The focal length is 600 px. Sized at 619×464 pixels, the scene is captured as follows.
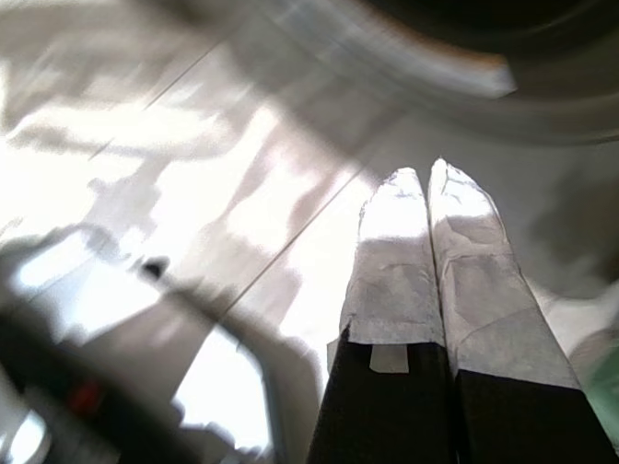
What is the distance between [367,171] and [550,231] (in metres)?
0.30

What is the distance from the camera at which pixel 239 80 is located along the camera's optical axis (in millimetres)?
942

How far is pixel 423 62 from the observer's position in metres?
0.55

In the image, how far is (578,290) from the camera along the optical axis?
706 millimetres

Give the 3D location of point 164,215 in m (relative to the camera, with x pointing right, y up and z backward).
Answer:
(-0.211, 0.025, -0.913)

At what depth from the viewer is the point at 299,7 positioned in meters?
0.61

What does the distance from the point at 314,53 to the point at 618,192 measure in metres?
0.34

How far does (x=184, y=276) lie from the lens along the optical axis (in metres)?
0.88

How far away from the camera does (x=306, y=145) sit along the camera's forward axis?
0.91 metres

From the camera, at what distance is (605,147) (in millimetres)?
423

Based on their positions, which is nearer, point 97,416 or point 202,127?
point 97,416

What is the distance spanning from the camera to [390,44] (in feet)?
1.86

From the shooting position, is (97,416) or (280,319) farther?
(280,319)

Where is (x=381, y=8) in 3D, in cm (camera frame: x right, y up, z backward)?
(6.8, 20.9, -54.5)

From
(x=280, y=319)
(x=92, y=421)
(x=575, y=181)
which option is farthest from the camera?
(x=280, y=319)

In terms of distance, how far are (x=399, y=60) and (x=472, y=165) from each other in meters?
0.13

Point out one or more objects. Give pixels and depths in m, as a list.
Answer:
- floor (153,151): 0.951 m

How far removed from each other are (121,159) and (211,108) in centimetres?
15.9
